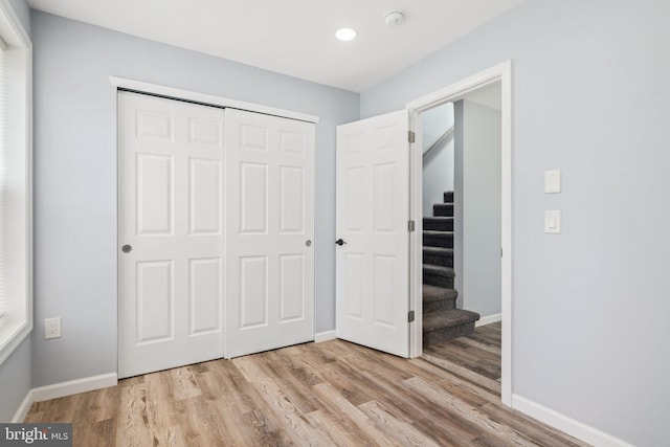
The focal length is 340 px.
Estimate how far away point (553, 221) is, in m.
1.863
